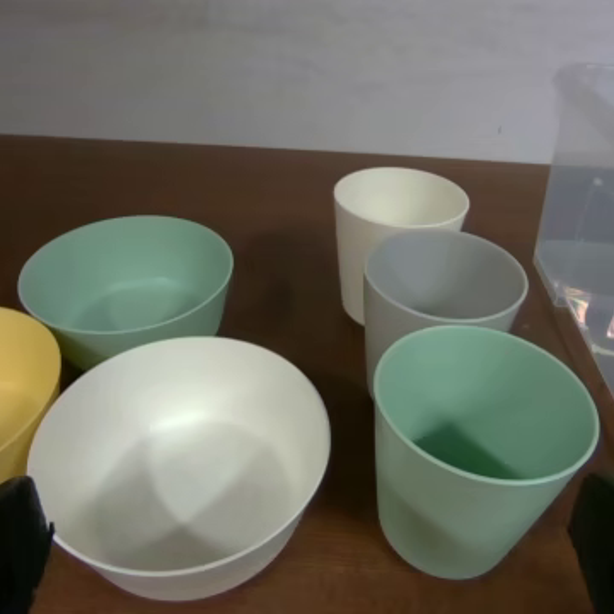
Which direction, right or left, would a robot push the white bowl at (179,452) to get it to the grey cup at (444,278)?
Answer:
right
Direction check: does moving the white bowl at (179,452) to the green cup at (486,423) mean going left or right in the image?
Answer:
right
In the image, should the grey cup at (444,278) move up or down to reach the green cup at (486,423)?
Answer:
down
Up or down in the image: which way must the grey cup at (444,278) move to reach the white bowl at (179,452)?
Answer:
down
